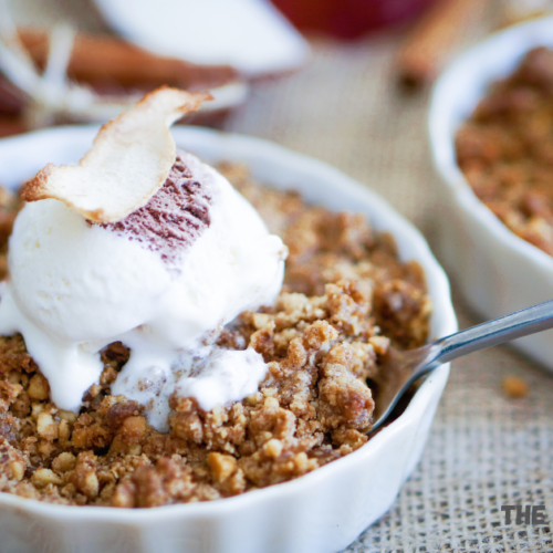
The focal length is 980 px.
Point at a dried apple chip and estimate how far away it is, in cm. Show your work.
Position in the image: (121, 160)
Edge pixels: (25, 200), (207, 94)
Span in the image = √((207 − 25)² + (200 − 94)²) = 211 px
Actual span ≈ 4.6 cm
Distance from the camera = focal length × actual span ÷ span in the image = 980 × 4.6 ÷ 211 = 21.4 cm
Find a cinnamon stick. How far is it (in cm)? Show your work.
Position in the image: (125, 62)
Edge pixels: (23, 44), (233, 77)
Span in the image = √((233 − 23)² + (77 − 44)²) = 213 px
Actual span ≈ 6.9 cm
Distance from the camera = focal length × actual span ÷ span in the image = 980 × 6.9 ÷ 213 = 31.7 cm
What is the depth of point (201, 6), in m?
0.357
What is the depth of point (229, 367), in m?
0.210
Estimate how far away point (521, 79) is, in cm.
32.0
